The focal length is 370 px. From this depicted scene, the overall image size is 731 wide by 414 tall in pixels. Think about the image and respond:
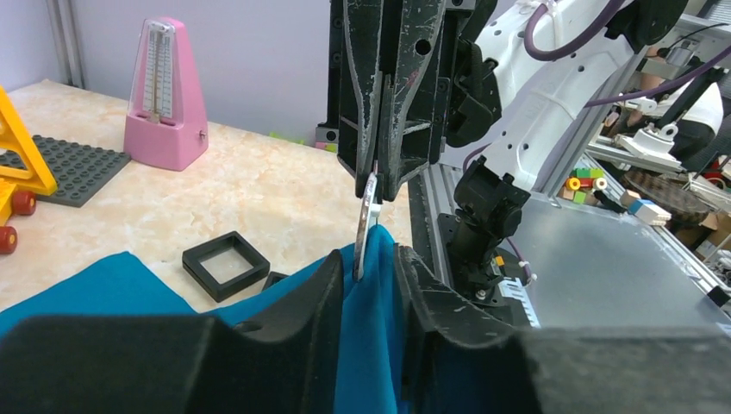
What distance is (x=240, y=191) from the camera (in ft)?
1.850

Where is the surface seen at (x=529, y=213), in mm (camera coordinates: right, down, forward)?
(322, 13, 756)

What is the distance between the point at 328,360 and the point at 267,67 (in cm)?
73.9

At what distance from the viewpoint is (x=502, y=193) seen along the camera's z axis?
45.9cm

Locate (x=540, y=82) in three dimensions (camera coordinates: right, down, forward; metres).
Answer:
(0.205, -0.150, 0.447)

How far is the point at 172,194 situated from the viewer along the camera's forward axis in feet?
1.698

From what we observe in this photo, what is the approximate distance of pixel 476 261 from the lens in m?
0.534

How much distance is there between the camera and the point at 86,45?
2.349 feet

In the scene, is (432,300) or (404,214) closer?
(432,300)

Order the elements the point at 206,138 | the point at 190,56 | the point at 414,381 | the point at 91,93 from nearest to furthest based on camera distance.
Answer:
1. the point at 414,381
2. the point at 190,56
3. the point at 206,138
4. the point at 91,93

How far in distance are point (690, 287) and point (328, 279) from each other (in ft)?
2.737

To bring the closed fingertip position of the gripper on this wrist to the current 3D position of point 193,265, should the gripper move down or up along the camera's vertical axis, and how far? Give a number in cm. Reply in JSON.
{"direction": "down", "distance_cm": 4.4}

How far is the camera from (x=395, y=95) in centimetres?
16.7

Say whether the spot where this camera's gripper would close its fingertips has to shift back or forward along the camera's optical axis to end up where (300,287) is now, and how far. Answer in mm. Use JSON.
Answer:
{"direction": "back", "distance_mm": 48}

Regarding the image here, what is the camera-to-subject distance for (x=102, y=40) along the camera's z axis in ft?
2.334

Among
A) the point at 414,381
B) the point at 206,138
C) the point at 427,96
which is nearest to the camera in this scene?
the point at 414,381

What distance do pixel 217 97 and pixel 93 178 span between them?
341 millimetres

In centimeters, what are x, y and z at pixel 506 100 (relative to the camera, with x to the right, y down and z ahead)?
(12.7, -10.0, 34.9)

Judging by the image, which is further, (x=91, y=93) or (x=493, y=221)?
(x=91, y=93)

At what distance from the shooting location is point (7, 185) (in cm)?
40.8

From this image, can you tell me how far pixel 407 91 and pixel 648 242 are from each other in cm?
85.7

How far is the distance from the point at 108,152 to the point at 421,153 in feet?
1.724

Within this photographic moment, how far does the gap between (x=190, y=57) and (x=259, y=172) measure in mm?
196

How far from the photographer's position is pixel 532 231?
69.5 cm

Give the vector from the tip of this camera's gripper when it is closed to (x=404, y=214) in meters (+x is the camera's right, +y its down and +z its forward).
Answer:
(0.056, -0.007, 0.485)

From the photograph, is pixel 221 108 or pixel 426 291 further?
pixel 221 108

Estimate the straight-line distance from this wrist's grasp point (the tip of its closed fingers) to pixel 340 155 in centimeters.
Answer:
8.5
